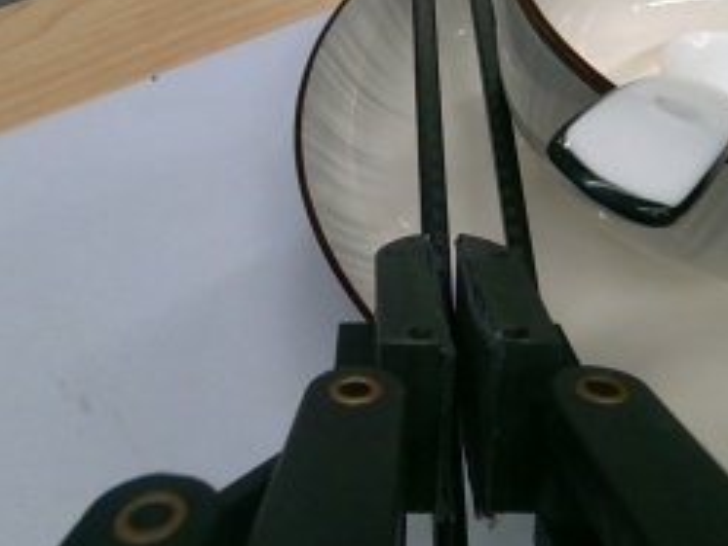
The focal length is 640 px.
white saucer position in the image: (387, 91)
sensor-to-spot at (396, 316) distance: 8.1 cm
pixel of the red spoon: Not in the image
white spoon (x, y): (650, 153)
